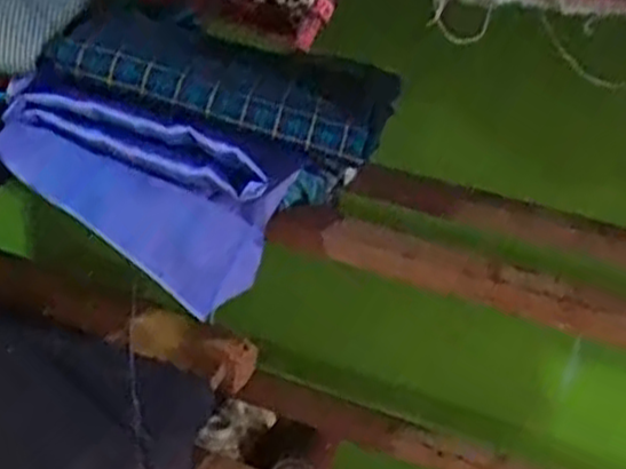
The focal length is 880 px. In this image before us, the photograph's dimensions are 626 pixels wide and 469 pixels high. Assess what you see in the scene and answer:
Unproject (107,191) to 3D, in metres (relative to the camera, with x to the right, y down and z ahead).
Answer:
(-0.132, -0.028, 0.562)

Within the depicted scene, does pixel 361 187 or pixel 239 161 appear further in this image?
pixel 361 187

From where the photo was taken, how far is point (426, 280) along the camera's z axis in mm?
586

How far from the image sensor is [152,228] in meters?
0.560

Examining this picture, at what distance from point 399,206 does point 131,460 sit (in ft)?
1.007

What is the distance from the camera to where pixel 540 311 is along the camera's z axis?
1.854 ft

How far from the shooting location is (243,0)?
548 millimetres

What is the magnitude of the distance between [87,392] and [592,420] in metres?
0.503

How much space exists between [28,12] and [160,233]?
239mm

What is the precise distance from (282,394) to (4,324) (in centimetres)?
27.5

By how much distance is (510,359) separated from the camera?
89.5cm

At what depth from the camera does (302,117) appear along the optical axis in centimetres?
58.2

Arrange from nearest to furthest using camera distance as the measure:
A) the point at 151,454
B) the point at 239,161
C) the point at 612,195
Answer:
the point at 239,161
the point at 151,454
the point at 612,195

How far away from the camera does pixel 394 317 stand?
3.065 ft

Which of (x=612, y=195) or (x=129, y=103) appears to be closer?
(x=129, y=103)

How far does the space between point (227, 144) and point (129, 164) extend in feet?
0.221

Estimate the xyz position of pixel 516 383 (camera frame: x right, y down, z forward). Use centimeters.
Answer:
(21.0, 15.4, 91.3)

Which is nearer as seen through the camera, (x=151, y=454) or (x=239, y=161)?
(x=239, y=161)

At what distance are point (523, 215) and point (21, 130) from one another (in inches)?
14.86

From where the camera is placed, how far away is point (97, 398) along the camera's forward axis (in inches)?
28.89

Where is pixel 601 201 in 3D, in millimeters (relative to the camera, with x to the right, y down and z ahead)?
(285, -32, 877)

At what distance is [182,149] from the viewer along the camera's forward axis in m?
0.566

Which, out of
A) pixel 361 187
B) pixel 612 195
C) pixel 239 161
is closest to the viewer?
pixel 239 161
